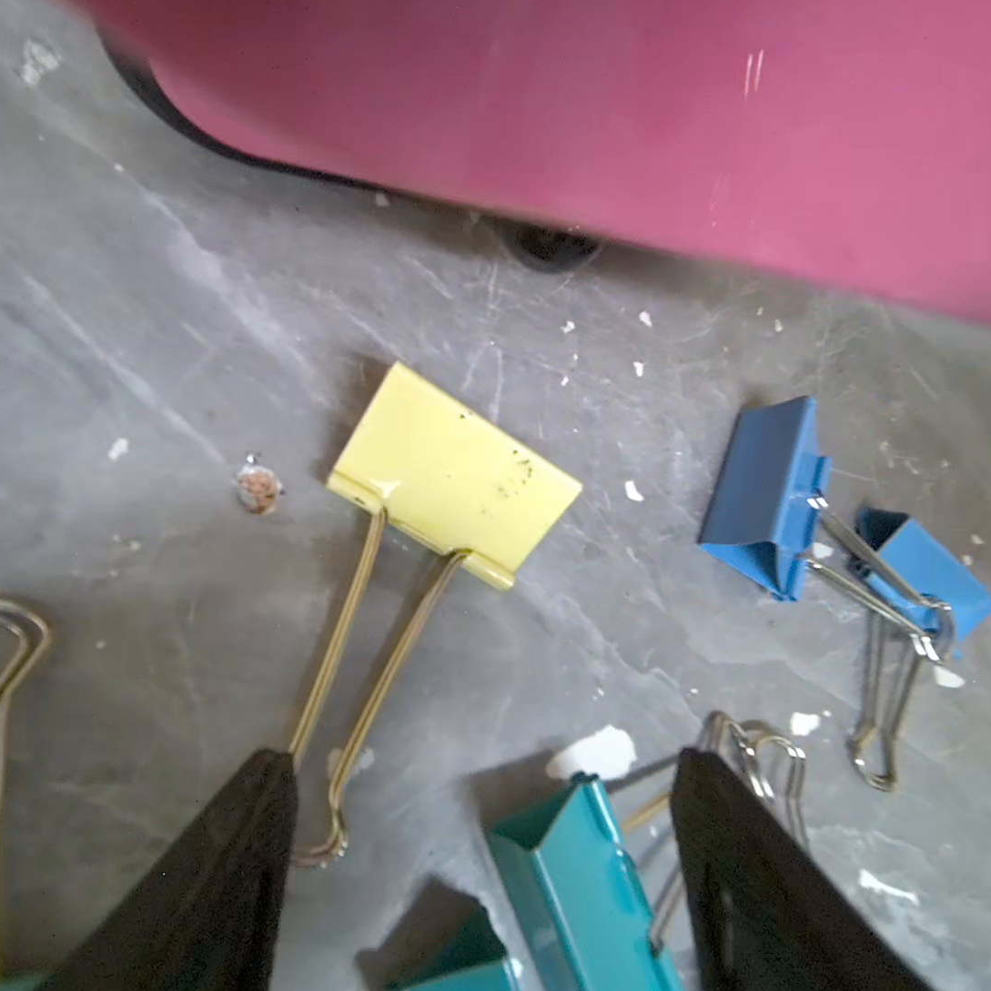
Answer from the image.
Q: Along the tool's pointing axis, how far past the tip is the teal binder clip at pixel [564, 864]?
A: 16 mm
Q: right of the claw: the teal binder clip at pixel [564, 864]? Write 1 for yes and 0 for no.
A: 1
Q: on the wrist cam picture how far up or down is the teal binder clip at pixel [564, 864] from where the fingers aim
A: 47 mm down
